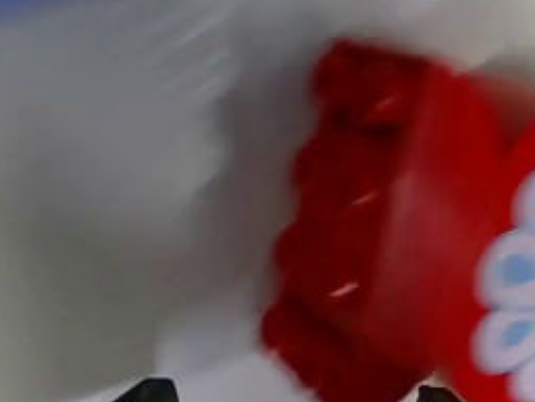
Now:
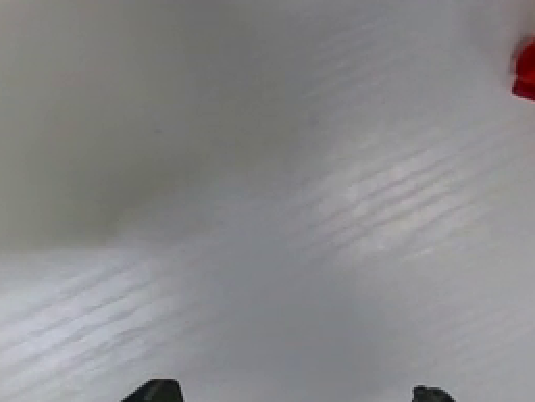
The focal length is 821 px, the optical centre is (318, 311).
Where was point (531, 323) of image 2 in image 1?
out of view
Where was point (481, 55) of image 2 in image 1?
[218, 325]
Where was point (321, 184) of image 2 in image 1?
out of view
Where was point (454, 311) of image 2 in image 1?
out of view
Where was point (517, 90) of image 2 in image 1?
[270, 352]
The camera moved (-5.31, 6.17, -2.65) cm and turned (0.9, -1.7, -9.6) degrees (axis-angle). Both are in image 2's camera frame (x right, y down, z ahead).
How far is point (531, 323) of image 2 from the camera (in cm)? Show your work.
Match in image 1: out of view, so can't triangulate
Depth by eye ≈ 22.8 cm
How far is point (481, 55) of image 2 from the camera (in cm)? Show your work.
Match in image 1: (218, 325)
Lens distortion: small
Without the rotation = (218, 325) rotated by (-0.9, 1.7, 9.6) degrees = (241, 323)
Shift in y = 323 − 55 = 268 px
Pixels from centre = 323 − 311 = 12 px
Depth = (focal length × move down − pixels from centre × move ahead) / shift = (821 × 6.17 − 12 × (-2.65)) / 268 = (5065.57 − (-31.8)) / 268 = 5097.37 / 268 = 19.0 cm
